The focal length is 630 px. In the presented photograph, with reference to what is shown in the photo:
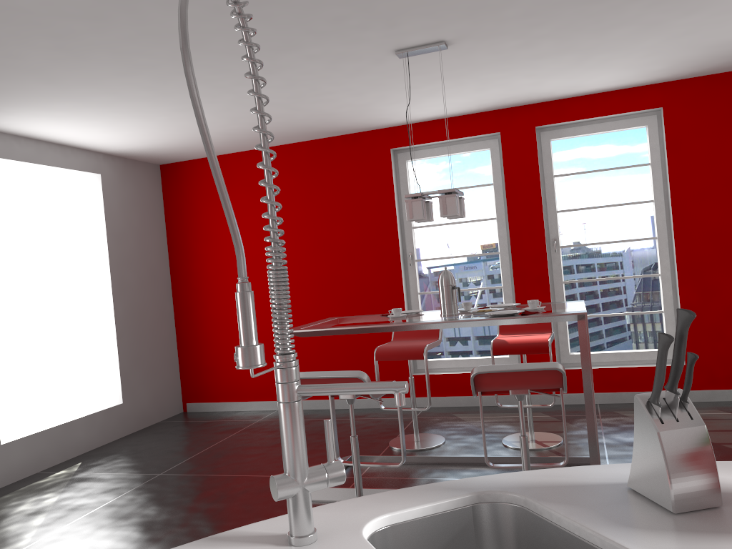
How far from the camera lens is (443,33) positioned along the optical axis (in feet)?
11.7

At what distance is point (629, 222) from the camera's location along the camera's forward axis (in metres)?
5.36

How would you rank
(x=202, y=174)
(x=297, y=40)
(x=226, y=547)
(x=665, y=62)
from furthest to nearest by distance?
1. (x=202, y=174)
2. (x=665, y=62)
3. (x=297, y=40)
4. (x=226, y=547)

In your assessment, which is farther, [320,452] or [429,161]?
[429,161]

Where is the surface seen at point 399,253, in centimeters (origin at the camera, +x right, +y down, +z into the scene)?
(31, -20, 586)

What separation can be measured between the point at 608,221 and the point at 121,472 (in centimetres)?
437

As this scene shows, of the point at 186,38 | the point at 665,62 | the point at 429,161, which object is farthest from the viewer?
the point at 429,161

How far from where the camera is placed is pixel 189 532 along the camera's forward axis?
11.1ft

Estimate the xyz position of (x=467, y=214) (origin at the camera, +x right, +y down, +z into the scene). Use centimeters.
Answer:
(92, -54, 578)

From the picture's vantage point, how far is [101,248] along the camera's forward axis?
5806 mm

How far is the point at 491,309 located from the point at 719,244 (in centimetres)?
248

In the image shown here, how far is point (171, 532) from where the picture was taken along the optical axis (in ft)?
11.2

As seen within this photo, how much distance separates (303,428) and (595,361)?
194 inches

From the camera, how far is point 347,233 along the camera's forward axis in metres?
6.02

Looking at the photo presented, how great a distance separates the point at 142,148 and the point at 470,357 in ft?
11.6

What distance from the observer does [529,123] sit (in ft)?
17.9

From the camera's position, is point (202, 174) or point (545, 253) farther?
point (202, 174)

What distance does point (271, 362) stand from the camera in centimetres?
631

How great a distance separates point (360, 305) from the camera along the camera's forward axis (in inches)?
236

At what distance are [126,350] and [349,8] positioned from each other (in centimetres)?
405

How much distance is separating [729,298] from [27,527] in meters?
5.20

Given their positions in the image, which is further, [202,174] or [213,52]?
[202,174]

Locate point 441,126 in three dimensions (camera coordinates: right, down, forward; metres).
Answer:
(0.68, -1.33, 5.70)
